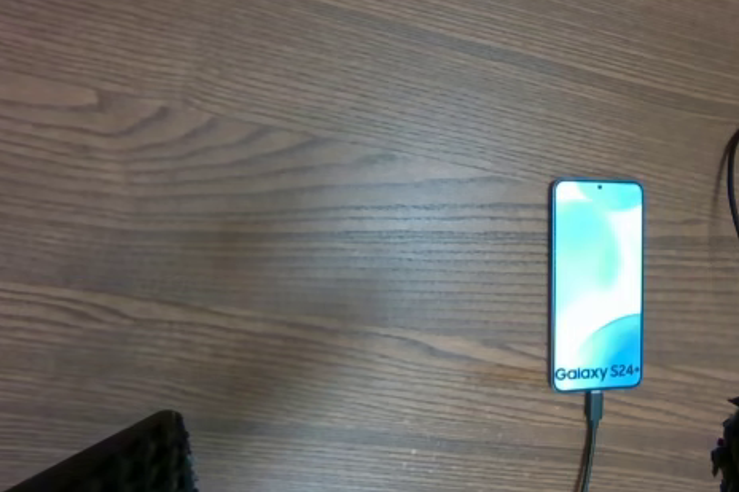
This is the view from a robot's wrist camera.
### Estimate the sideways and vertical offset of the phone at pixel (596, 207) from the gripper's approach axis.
0.116 m right, then 0.065 m down

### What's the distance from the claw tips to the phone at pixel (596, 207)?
Roughly 0.322 m

